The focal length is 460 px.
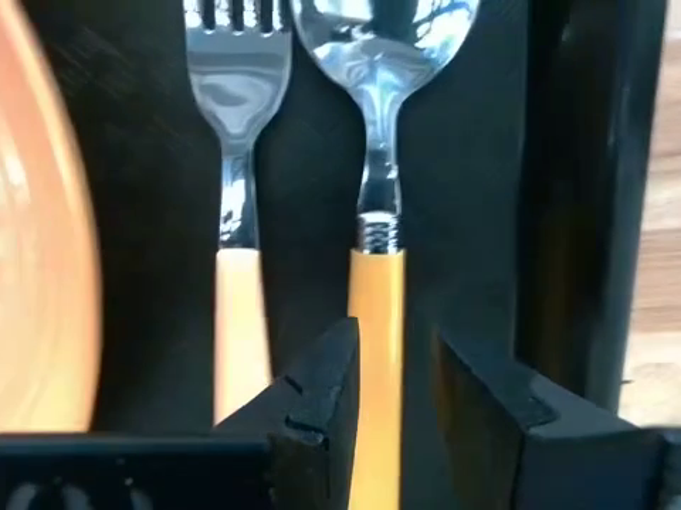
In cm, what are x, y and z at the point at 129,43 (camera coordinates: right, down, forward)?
(-4.9, -5.0, 10.9)

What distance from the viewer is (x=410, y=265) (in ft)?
0.414

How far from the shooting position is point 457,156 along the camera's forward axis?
0.118 meters

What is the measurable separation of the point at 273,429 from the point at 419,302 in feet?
0.258

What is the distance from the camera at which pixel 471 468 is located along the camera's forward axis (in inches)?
3.03

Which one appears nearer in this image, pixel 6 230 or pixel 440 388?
pixel 440 388

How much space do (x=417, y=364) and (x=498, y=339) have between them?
0.025m

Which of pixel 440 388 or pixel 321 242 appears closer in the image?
pixel 440 388

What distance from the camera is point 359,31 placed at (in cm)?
10.1

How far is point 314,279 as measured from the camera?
0.127 metres

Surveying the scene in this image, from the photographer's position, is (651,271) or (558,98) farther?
(651,271)

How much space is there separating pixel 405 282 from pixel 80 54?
9.8cm

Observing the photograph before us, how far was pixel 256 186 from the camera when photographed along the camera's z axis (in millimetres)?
119

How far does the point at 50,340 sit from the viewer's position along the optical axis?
0.125 meters

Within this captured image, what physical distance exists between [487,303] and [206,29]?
0.101 metres

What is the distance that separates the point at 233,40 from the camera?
107 mm

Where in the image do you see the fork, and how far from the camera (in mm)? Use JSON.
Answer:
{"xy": [233, 213], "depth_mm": 117}

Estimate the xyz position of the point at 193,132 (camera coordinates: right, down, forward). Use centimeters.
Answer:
(-3.6, -3.0, 11.5)

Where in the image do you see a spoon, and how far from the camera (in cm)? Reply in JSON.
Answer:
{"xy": [379, 169], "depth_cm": 11.3}
